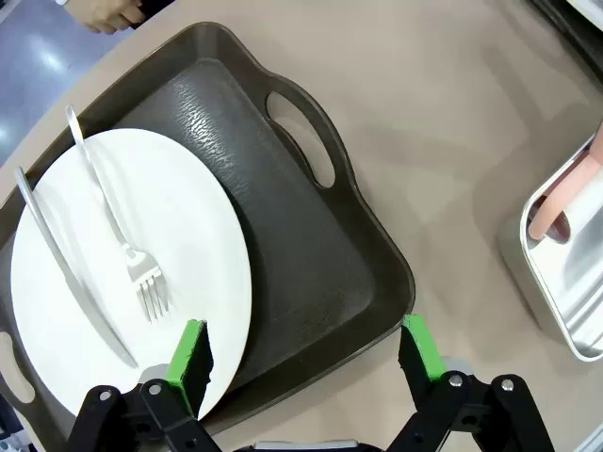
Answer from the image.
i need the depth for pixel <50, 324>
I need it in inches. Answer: about 9.7 inches
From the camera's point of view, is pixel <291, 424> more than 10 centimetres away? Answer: yes
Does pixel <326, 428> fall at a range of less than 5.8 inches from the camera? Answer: no
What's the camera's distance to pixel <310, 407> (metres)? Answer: about 0.230 metres
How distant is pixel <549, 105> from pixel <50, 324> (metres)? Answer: about 0.489 metres
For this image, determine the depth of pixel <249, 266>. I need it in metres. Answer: about 0.220 metres
